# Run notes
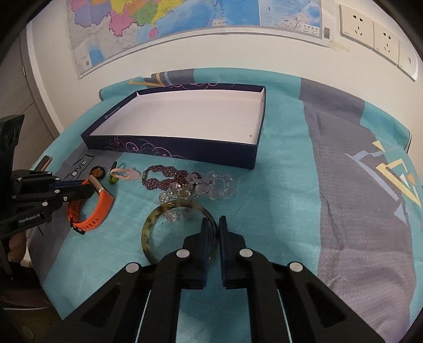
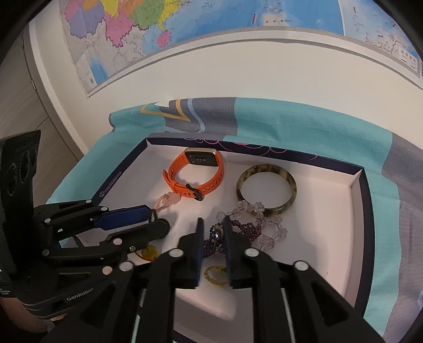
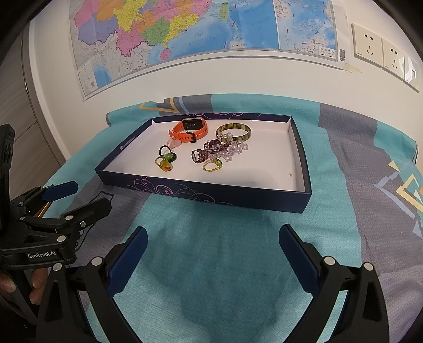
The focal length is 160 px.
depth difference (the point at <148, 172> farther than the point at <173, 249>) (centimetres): 8.9
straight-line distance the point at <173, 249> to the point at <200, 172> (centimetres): 10.7
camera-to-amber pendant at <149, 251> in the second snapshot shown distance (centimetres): 13.1
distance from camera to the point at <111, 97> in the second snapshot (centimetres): 38.2
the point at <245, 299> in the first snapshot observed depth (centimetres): 8.8
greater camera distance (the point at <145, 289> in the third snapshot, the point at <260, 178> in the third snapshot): point at <260, 178> in the third snapshot
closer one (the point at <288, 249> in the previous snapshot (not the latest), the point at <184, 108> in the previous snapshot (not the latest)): point at <288, 249> in the previous snapshot (not the latest)
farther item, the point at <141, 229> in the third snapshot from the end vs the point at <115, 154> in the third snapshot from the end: point at <115, 154> in the third snapshot from the end
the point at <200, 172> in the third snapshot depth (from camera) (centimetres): 21.4
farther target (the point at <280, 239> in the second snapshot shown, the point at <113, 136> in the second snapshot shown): point at <113, 136> in the second snapshot shown
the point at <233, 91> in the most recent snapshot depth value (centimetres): 33.6
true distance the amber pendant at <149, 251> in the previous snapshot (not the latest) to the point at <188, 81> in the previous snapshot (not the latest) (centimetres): 27.2
